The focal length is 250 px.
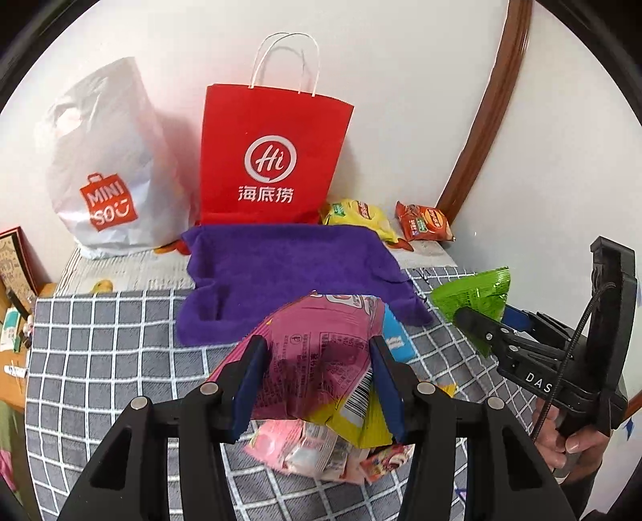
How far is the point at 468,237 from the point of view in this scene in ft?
2.171

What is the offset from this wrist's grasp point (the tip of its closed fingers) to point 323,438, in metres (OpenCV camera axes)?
(0.007, 0.120, 0.072)

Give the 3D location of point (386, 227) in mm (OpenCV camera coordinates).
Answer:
(161, -118, 548)

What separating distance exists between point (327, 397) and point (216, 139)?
0.363 metres

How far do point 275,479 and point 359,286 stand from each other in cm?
32.0

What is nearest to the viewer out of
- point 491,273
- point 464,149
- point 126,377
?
point 491,273

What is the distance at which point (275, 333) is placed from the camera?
11.7cm

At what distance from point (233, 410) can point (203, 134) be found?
367 mm

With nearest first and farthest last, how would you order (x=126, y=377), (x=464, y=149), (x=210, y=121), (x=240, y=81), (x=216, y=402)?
(x=216, y=402)
(x=126, y=377)
(x=210, y=121)
(x=240, y=81)
(x=464, y=149)

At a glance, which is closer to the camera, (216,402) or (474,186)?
(216,402)

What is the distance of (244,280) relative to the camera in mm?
366

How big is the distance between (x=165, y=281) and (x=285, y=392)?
30.6cm

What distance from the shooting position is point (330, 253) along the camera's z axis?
1.520 feet

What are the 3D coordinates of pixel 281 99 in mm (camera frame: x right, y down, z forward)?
(-51, -260, 288)

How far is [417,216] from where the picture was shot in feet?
2.026

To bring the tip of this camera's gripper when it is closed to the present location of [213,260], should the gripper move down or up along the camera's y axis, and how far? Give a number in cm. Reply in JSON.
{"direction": "up", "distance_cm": 6.4}

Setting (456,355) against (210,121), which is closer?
(210,121)

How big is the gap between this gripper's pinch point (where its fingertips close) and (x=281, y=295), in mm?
239

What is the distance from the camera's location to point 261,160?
0.356 m

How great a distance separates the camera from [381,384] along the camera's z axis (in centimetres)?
8.9

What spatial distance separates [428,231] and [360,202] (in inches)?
8.23

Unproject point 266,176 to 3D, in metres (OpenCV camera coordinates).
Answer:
(-0.083, -0.170, 0.378)

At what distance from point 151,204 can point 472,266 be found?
2.677ft

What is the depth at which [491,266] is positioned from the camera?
590 millimetres

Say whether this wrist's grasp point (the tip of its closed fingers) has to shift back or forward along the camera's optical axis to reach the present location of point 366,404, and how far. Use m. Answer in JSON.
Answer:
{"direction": "back", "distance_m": 0.026}

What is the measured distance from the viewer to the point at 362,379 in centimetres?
11.0

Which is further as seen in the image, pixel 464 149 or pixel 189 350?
pixel 464 149
